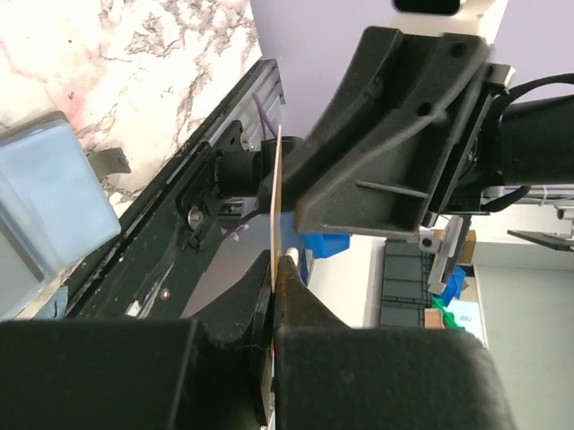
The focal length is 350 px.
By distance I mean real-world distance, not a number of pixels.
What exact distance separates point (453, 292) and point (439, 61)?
9.056 ft

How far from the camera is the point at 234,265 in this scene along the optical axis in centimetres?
55.1

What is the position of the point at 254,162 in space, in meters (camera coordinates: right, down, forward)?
(-0.045, -0.073, 0.450)

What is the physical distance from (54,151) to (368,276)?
2.61 meters

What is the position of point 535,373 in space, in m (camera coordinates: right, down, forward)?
(1.615, 1.009, 2.276)

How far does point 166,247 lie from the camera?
1.282ft

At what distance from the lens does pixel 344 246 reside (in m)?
0.94

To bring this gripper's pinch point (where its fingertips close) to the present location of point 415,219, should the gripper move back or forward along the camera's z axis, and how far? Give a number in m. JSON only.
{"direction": "forward", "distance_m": 0.021}

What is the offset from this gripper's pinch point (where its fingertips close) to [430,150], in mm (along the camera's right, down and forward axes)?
(72, -51, 14)

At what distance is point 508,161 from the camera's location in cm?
21.2

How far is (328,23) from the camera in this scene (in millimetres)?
598

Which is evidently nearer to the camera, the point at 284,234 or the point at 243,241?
the point at 243,241

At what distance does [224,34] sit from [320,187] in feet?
1.48

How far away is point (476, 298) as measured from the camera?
2717 millimetres

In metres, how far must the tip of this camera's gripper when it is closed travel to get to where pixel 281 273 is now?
0.03

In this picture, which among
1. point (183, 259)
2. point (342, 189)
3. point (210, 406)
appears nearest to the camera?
point (210, 406)

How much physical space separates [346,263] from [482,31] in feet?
8.83

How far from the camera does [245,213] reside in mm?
525

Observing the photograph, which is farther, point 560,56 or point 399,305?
point 399,305

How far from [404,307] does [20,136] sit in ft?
8.27

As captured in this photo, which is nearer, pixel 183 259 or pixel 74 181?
pixel 74 181

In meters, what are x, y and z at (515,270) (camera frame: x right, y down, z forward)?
(1.834, 0.420, 2.825)

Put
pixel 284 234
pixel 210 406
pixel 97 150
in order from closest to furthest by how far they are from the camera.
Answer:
pixel 210 406 → pixel 97 150 → pixel 284 234

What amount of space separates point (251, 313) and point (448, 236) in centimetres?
72.0

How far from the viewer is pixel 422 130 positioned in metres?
0.16

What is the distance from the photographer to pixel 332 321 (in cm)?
7.9

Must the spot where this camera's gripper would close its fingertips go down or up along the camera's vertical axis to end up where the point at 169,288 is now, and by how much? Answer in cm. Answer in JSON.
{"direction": "down", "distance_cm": 6.0}
